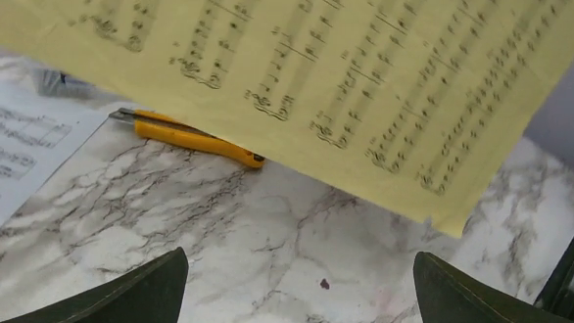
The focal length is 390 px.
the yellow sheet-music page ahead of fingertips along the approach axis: 5 inches
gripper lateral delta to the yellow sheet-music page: 2 inches to the right
